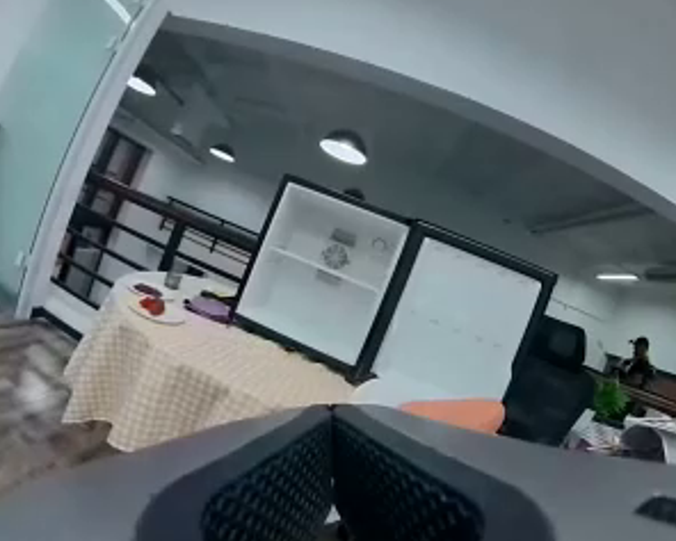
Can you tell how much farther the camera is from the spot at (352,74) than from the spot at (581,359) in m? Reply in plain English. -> The spot at (352,74) is farther from the camera than the spot at (581,359) by 0.713 m.
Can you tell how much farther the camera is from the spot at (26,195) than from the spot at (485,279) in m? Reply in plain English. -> The spot at (26,195) is farther from the camera than the spot at (485,279) by 0.694 m.
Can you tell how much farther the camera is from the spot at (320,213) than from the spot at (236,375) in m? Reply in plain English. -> The spot at (320,213) is farther from the camera than the spot at (236,375) by 0.460 m.
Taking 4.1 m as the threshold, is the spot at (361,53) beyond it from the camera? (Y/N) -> N
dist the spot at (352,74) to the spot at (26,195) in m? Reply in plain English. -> The Euclidean distance from the spot at (352,74) to the spot at (26,195) measures 2.024 m.
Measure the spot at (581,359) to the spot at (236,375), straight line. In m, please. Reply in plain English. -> A string stretched from the spot at (581,359) to the spot at (236,375) would measure 1.165 m.
